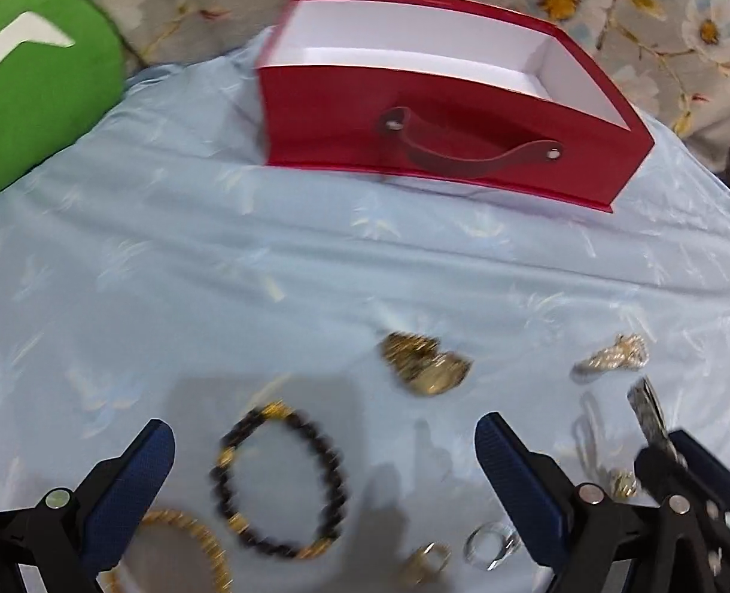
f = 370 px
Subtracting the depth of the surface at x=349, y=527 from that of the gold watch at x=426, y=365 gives 4 cm.
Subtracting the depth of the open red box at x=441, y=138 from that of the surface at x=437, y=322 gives -5 cm.
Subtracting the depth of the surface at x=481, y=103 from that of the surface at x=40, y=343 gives -6 cm.
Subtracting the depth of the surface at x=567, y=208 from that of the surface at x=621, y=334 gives -8 cm.
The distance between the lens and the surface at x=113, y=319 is 18 cm.
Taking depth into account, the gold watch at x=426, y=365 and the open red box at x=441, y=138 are 17 cm apart.
